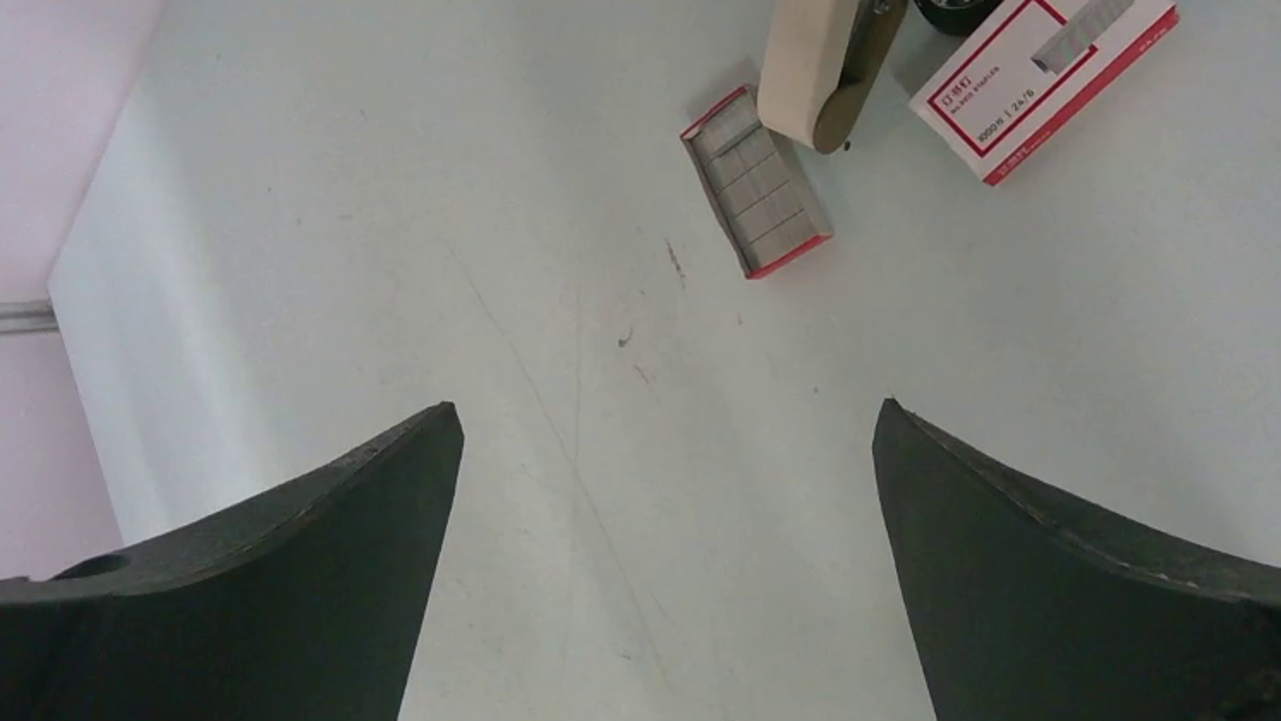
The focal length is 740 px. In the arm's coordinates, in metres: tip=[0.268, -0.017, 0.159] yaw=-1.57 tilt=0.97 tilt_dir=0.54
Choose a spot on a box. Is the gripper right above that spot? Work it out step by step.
Box: at (1082, 18)
Going straight down, the gripper lands at: (915, 345)
Gap right in the picture: about 0.052 m
Gap up in the picture: about 0.102 m
Picture right, in the arm's axes = (cos(yaw), sin(yaw)) = (cos(-1.57), sin(-1.57)) = (0.001, -1.000)
Picture up, in the arm's axes = (-sin(yaw), cos(yaw)) = (1.000, 0.001)
Move = gap right * picture right + gap up * picture up = 0.052 * (0.001, -1.000) + 0.102 * (1.000, 0.001) = (0.102, -0.052) m
Target = tip + move = (0.268, -0.017) + (0.102, -0.052) = (0.370, -0.069) m
Length of the move = sqrt(0.102^2 + (-0.052)^2) = 0.114 m
Lined up (within 0.02 m)? 0.114 >= 0.02, so no
